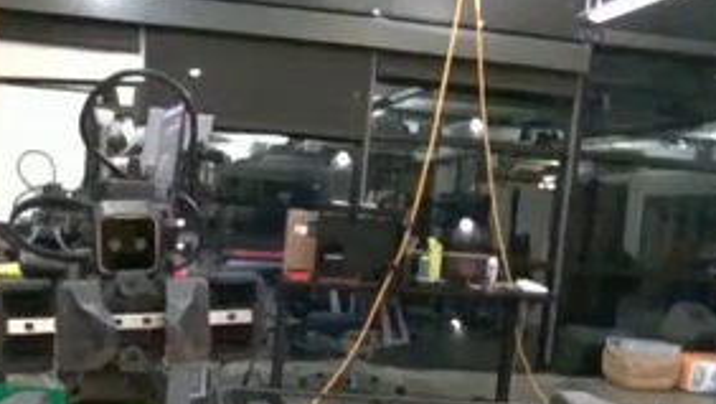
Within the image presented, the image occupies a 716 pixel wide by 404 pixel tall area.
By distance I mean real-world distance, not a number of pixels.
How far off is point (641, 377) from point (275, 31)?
3.096m

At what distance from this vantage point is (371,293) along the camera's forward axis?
13.933ft

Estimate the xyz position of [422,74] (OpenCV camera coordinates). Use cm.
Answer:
(35.4, -72.5, 501.5)

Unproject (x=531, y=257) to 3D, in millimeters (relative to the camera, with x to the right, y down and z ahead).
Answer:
(1026, 349, 5156)

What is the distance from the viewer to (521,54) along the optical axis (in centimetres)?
518.2

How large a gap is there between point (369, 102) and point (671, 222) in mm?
2066

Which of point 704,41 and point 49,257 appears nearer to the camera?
point 49,257

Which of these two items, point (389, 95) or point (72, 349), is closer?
point (72, 349)

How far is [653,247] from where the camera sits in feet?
17.739

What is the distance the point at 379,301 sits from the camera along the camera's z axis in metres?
4.232

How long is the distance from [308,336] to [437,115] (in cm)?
152.1

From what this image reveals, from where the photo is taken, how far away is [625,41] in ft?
17.454

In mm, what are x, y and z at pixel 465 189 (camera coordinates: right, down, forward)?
(618, -63, 5071)

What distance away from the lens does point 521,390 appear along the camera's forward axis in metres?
4.958

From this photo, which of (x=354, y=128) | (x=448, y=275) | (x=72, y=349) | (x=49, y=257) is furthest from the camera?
(x=354, y=128)

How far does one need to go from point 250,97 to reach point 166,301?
14.068 feet

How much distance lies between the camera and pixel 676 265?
17.792 ft

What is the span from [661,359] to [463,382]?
4.489 feet

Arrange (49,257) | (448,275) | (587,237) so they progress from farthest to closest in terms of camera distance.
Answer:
(587,237), (448,275), (49,257)

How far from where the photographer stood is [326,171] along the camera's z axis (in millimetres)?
4807

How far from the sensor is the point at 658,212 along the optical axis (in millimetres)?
5424

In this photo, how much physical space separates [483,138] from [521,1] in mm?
848

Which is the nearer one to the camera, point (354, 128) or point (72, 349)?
point (72, 349)
